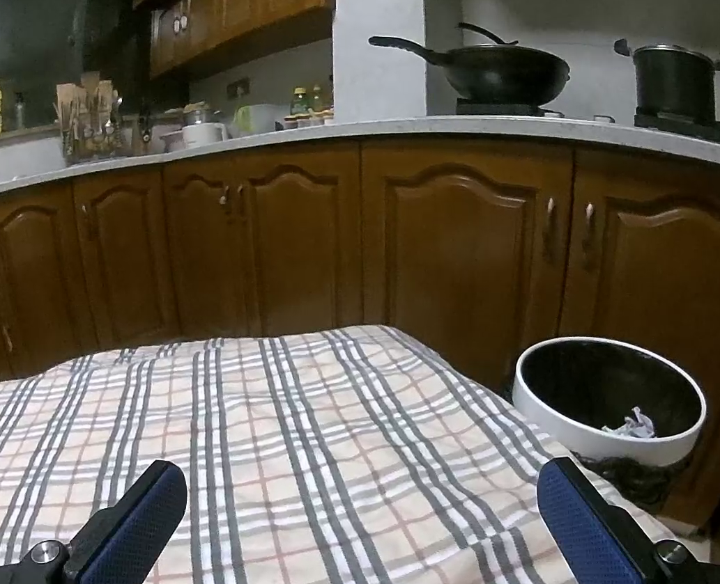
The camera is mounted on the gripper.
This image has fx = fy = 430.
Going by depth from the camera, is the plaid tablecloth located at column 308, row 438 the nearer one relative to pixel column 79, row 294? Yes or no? Yes
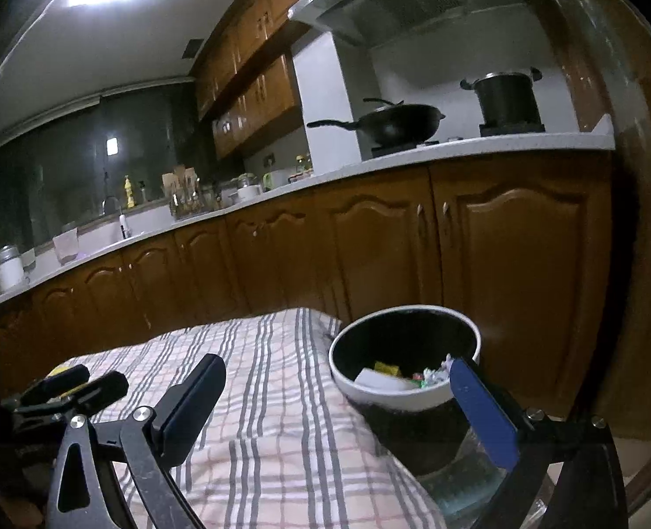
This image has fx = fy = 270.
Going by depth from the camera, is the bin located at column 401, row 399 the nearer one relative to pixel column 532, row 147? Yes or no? Yes
